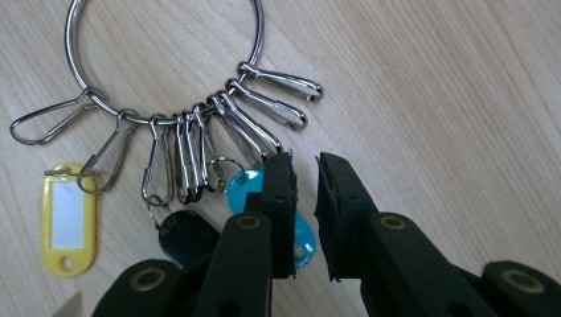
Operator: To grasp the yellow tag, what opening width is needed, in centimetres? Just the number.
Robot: 2.1
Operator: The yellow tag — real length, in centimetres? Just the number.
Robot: 4.7
